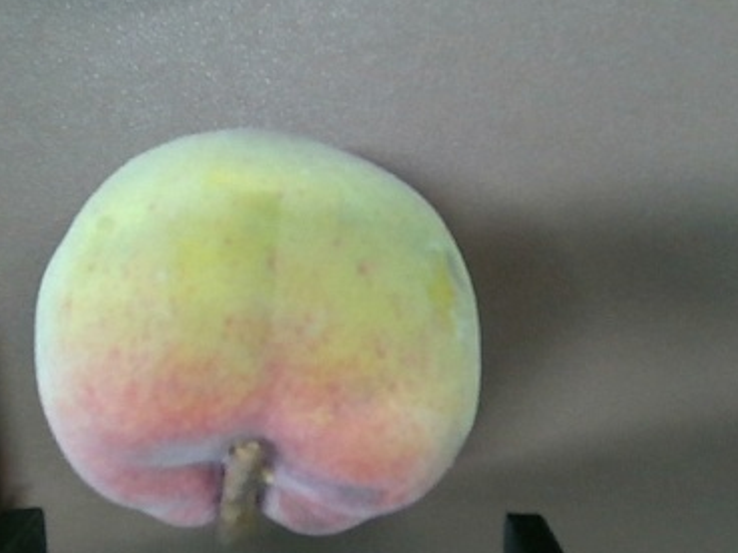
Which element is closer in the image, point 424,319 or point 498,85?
point 424,319

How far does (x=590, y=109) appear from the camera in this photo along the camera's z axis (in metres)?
0.171

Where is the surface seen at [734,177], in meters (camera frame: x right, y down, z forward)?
(0.079, -0.022, 0.170)

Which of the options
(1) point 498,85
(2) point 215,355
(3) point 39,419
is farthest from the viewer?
(3) point 39,419

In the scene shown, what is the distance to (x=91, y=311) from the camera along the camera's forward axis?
12.7 cm

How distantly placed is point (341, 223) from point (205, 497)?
0.059 m

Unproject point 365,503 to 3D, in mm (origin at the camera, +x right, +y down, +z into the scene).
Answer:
(-1, 41, 141)

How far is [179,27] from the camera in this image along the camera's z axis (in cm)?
17.8

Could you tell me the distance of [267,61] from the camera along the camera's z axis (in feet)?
0.583

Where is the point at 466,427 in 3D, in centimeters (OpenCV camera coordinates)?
(1.8, 2.8, 14.5)

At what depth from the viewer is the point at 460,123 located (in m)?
0.175

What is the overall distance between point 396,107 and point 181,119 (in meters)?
0.051

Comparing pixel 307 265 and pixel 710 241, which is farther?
pixel 710 241

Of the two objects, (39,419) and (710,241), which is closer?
(710,241)

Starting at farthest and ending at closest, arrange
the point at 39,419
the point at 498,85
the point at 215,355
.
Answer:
the point at 39,419, the point at 498,85, the point at 215,355

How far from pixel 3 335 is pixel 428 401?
0.396 feet

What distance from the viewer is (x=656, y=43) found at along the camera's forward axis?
16.8 cm

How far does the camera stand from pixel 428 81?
0.174m

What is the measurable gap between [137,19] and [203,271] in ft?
0.283

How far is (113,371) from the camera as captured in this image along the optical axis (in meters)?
0.125

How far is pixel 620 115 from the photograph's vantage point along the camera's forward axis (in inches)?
6.73

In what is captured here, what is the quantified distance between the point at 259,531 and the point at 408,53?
0.122 meters

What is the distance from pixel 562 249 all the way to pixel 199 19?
0.325 feet
